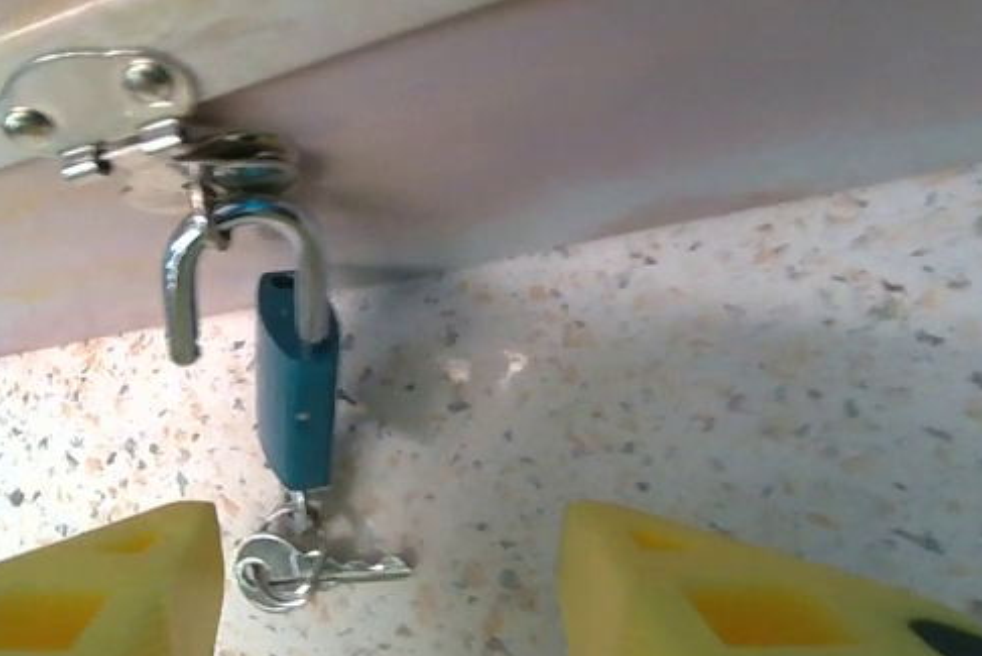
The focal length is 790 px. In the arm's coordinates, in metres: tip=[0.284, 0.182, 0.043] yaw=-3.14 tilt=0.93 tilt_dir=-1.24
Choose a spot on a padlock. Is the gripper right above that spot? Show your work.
Padlock: pixel (297, 372)
Going straight down, the gripper lands at: (477, 552)
Error right in the image ≈ -0.015 m
Error up in the image ≈ 0.023 m
Image right, in the arm's axes = (cos(yaw), sin(yaw)) = (cos(-3.14), sin(-3.14)) = (-1.000, -0.002)
Image up, in the arm's axes = (-sin(yaw), cos(yaw)) = (0.002, -1.000)
Move = error right × image right + error up × image up = -0.015 × (-1.000, -0.002) + 0.023 × (0.002, -1.000) = (0.015, -0.023) m
Target = tip + move = (0.284, 0.182) + (0.015, -0.023) = (0.299, 0.159) m
Distance to move = √(0.015² + (-0.023)²) = 0.027 m
Lined up (within 0.02 m)? 0.027 ≥ 0.02, so no
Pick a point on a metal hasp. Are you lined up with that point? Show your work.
Metal hasp: pixel (206, 229)
Going straight down, the gripper lands at: (477, 552)
Error right in the image ≈ -0.014 m
Error up in the image ≈ 0.034 m
Image right, in the arm's axes = (cos(yaw), sin(yaw)) = (cos(-3.14), sin(-3.14)) = (-1.000, -0.002)
Image up, in the arm's axes = (-sin(yaw), cos(yaw)) = (0.002, -1.000)
Move = error right × image right + error up × image up = -0.014 × (-1.000, -0.002) + 0.034 × (0.002, -1.000) = (0.014, -0.034) m
Target = tip + move = (0.284, 0.182) + (0.014, -0.034) = (0.298, 0.148) m
Distance to move = √(0.014² + (-0.034)²) = 0.037 m
Lined up (within 0.02 m)? 0.037 ≥ 0.02, so no
